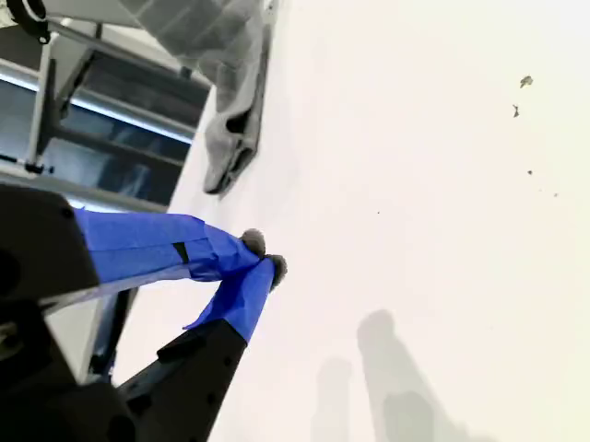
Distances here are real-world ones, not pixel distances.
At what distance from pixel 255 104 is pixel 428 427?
32.0cm

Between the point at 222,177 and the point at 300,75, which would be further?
the point at 222,177

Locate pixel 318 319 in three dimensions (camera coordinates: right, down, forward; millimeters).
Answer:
(9, 45, 189)

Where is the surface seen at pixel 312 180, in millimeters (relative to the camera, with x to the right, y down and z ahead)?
(8, -23, 237)

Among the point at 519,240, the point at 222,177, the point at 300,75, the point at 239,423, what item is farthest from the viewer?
the point at 222,177

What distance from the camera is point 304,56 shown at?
305mm

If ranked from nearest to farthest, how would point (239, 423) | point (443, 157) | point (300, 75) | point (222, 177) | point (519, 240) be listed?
point (519, 240) < point (443, 157) < point (239, 423) < point (300, 75) < point (222, 177)

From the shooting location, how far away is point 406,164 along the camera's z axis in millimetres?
163

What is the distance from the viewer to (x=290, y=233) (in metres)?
0.242

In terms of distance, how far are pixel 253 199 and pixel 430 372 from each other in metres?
0.218

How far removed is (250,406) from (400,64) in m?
0.188

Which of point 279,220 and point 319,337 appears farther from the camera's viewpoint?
point 279,220

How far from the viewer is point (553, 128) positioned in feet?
0.363

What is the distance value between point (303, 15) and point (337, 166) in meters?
0.179

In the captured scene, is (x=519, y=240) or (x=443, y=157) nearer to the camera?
(x=519, y=240)

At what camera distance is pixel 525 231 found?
11.0cm

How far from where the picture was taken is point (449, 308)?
0.126 metres

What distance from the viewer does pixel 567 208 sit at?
102 mm

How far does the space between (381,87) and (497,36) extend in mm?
64

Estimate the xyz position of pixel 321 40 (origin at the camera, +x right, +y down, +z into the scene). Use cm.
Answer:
(1.5, -12.2, 28.3)

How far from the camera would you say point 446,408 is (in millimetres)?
118

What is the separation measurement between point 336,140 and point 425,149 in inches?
2.90

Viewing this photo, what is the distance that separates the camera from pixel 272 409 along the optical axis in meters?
0.203
